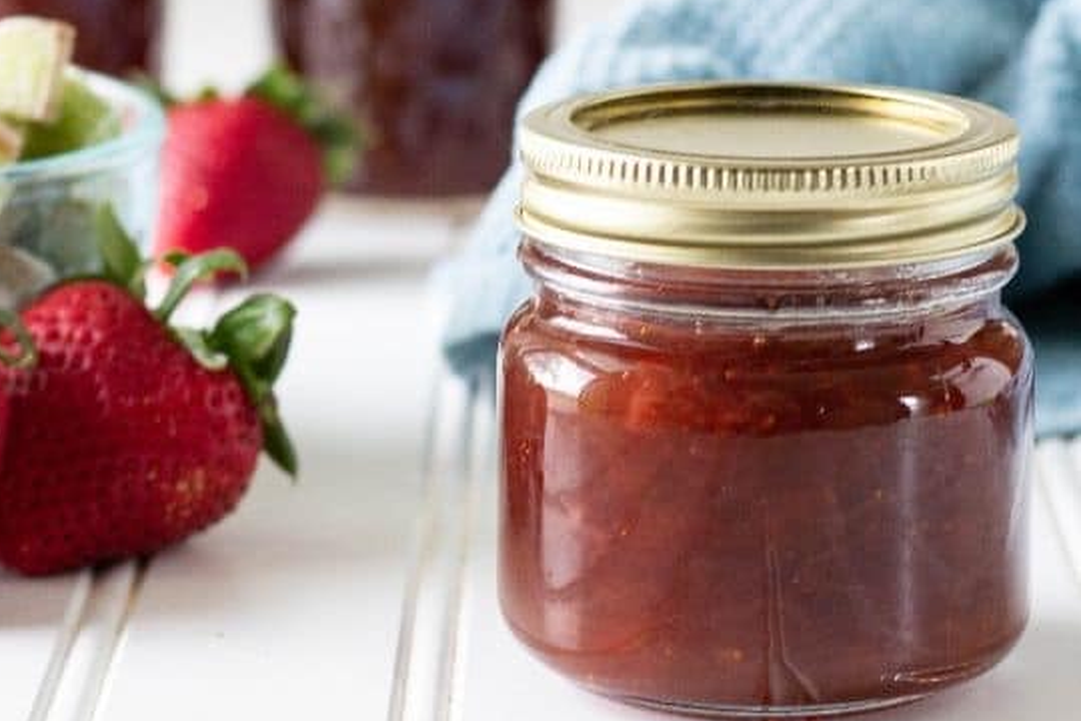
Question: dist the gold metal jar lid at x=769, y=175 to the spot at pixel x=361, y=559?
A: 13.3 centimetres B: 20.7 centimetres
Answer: A

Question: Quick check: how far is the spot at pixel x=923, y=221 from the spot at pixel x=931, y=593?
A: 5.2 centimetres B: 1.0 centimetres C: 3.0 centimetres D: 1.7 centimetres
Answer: A

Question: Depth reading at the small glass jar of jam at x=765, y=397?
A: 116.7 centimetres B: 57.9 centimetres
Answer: B

